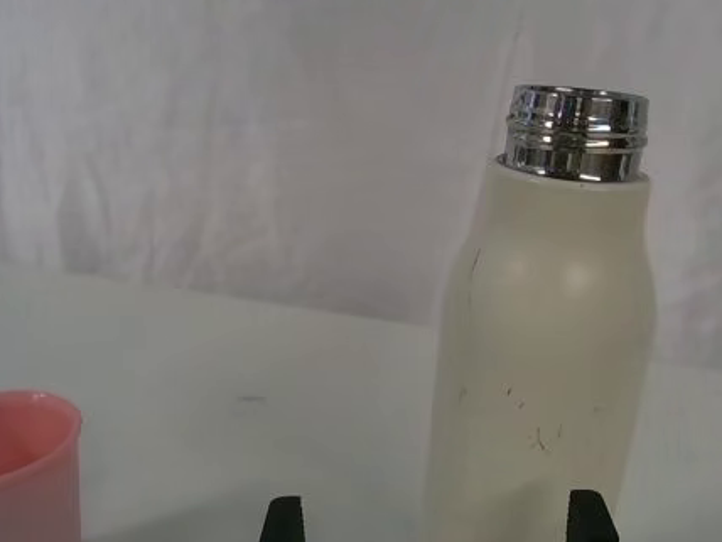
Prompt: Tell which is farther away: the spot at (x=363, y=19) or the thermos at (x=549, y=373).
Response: spot at (x=363, y=19)

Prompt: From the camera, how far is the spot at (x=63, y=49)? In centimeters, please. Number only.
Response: 67.6

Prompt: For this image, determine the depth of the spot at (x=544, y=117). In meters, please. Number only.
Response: 0.187

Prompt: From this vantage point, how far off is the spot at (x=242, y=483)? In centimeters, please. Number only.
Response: 37.2

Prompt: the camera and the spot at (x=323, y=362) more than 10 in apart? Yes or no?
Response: yes

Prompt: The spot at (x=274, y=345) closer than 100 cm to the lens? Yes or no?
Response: yes

